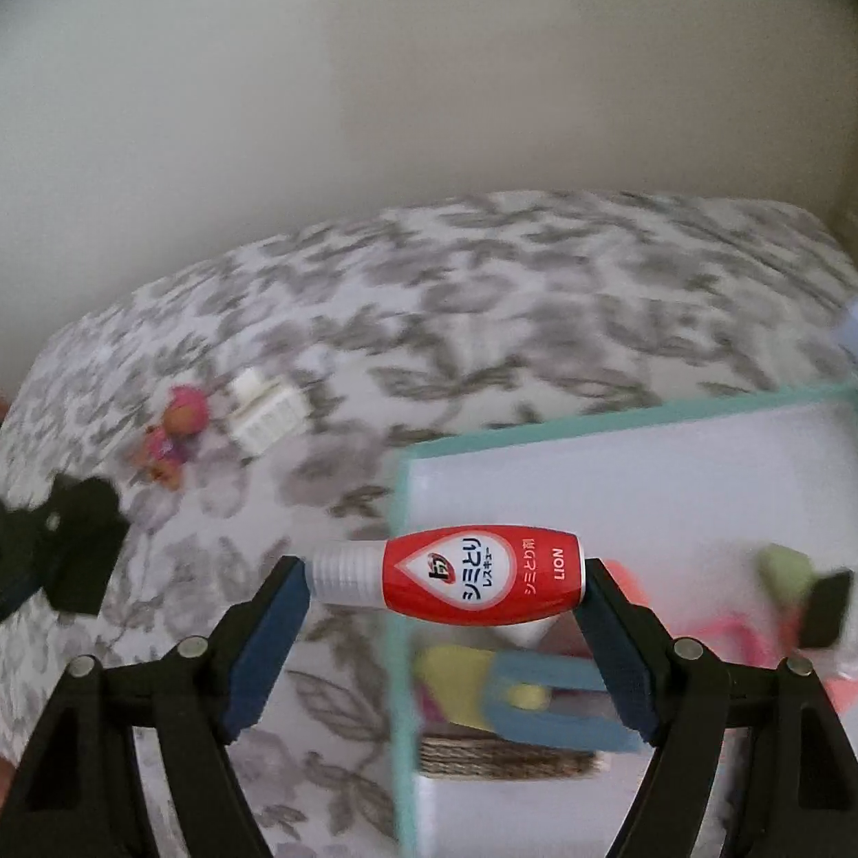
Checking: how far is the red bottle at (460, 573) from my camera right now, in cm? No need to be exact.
10 cm
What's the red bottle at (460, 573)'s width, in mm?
26 mm
